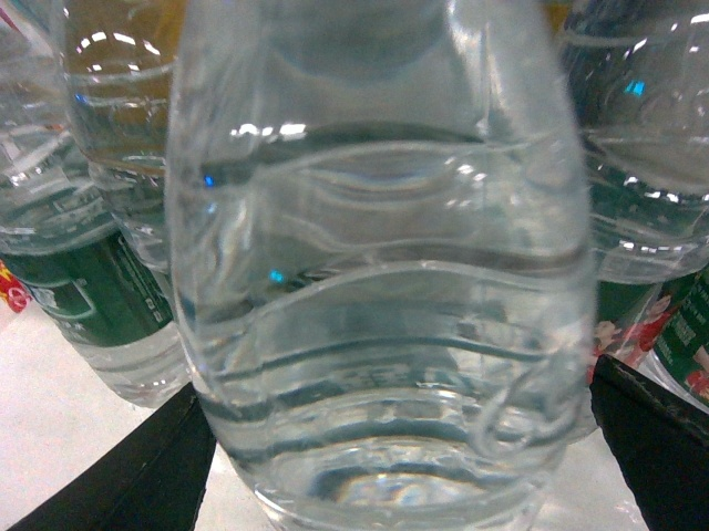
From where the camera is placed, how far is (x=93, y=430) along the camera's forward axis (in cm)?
23.8

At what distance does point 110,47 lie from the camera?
11.9 cm

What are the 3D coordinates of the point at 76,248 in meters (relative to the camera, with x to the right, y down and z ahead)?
(-0.105, -0.010, 0.162)

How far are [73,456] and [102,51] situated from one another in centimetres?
20.6

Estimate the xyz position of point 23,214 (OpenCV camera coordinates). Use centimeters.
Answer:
(-11.5, -2.1, 14.9)

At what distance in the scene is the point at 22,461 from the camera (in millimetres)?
230

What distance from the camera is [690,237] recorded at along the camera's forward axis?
0.119 m

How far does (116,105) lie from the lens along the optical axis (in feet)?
0.406

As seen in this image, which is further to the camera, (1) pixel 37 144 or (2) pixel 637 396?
(1) pixel 37 144

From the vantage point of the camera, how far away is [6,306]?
1.021 feet

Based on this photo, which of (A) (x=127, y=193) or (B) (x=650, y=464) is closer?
(B) (x=650, y=464)

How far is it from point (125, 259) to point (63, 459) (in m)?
0.131

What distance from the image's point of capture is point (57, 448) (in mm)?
233

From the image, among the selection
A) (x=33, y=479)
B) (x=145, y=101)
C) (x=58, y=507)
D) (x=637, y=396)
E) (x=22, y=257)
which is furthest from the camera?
(x=33, y=479)

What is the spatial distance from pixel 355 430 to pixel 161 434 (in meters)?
0.048

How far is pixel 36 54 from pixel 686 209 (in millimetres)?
190

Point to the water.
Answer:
(377,278)

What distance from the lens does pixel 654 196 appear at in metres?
0.113
